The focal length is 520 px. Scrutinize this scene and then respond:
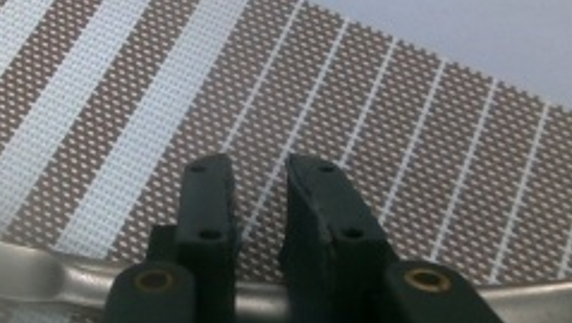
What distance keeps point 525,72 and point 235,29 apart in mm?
71

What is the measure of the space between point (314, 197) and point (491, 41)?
7.8cm

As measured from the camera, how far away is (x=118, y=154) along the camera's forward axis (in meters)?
0.115

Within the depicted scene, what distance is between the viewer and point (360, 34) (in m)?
0.133

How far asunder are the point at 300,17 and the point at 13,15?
73 mm

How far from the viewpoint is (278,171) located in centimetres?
11.9

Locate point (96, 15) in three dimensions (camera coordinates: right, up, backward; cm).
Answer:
(-4.8, 3.7, -12.7)

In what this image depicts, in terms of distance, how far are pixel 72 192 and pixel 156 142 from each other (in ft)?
0.072

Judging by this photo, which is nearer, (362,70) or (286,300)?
(286,300)

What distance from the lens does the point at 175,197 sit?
0.114 meters

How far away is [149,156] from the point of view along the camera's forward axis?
4.57 inches

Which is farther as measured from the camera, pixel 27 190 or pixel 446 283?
pixel 27 190

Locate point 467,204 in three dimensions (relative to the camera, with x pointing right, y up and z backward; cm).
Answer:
(3.9, -1.0, -12.1)

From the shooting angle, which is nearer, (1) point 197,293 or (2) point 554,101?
(1) point 197,293

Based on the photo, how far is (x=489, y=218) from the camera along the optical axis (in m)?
0.121

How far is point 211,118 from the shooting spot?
0.121m

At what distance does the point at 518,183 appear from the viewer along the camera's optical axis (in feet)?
0.408

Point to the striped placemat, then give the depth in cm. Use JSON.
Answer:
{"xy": [65, 39], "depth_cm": 12.4}
